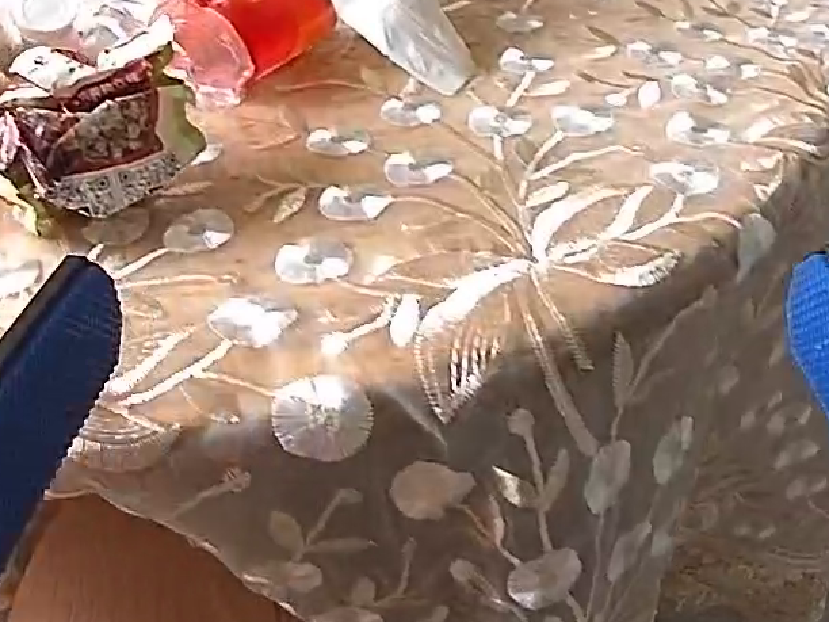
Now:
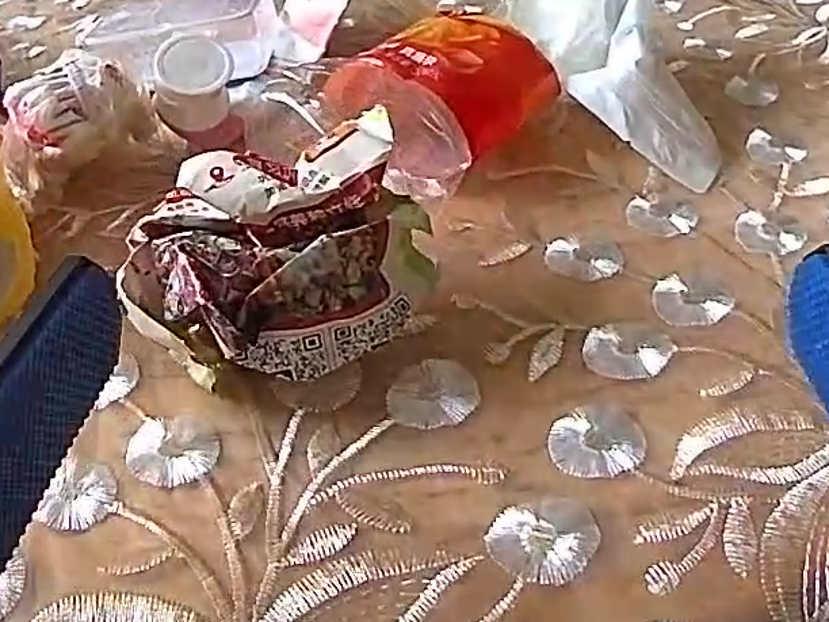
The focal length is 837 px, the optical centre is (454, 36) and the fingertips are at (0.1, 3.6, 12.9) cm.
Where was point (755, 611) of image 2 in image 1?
[409, 376]
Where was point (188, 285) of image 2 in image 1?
[13, 137]
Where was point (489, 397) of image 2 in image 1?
[240, 233]
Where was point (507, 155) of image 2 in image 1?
[294, 73]
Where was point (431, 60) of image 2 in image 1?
out of view
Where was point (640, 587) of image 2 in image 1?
[317, 350]
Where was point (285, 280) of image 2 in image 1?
[80, 132]
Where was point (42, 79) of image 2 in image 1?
out of view
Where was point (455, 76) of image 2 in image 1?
[242, 5]
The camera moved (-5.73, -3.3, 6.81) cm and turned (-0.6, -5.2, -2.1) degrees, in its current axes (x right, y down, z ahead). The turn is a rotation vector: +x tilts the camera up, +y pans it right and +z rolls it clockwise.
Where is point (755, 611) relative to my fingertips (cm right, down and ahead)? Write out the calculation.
Match in image 1: (409, 376)
Lens distortion: too large to triangulate
Estimated depth ~ 13.1 cm
Right of the camera ~ 6.1 cm
Down from the camera ~ 11.6 cm
Offset = (right, down, depth) - fingertips = (6.1, 11.6, 13.1) - (0.1, 3.6, 12.9) = (6.0, 8.0, 0.2) cm
If I closed now, would that point be between the fingertips? no
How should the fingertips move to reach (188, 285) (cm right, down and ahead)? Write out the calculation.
Match in image 1: (13, 137)
Lens distortion: noticeable, but triangulation still works here
With the camera's turn undone = (13, 137) rotated by (0.6, 5.2, 2.1) degrees = (103, 110)
Disparity in y = 110 - 285 = -175 px
Pixels from centre = 110 - 36 = 74 px
Depth = (focal length * move down - pixels from centre * move ahead) / disparity = (837 * (-3.3) - 74 * 6.81) / (-175) = (-2762.1 - 503.94) / (-175) = -3266.04 / (-175) = 18.7 cm
Right of the camera ~ -6.3 cm
Down from the camera ~ 5.9 cm
Offset = (right, down, depth) - fingertips = (-6.3, 5.9, 18.7) - (0.1, 3.6, 12.9) = (-6.4, 2.3, 5.8) cm
If I closed now, would that point be between the fingertips? no
